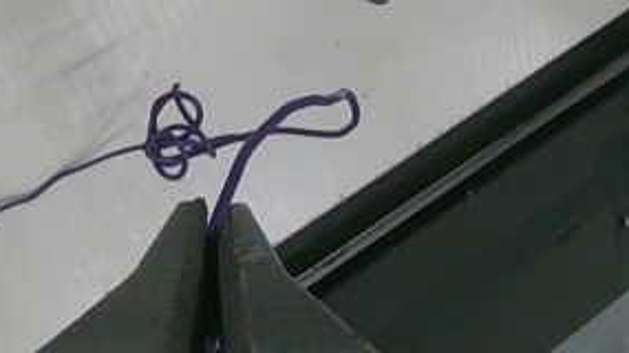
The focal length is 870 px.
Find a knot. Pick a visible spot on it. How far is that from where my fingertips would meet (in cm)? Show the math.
Where the fingertips would meet: pixel (211, 219), depth ≈ 14.9 cm
Knot: pixel (168, 144), depth ≈ 33.4 cm
Forward = object depth - fingertip depth = 33.4 - 14.9 = 18.5 cm
Right of the fingertips ≈ -1.9 cm
Down from the fingertips ≈ -0.8 cm
Straight-line distance = sqrt(forward^2 + right^2 + down^2) = sqrt(18.5^2 + (-1.9)^2 + (-0.8)^2) = 18.6 cm
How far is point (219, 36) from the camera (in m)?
0.33
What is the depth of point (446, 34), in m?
0.38
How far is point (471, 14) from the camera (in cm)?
38.5
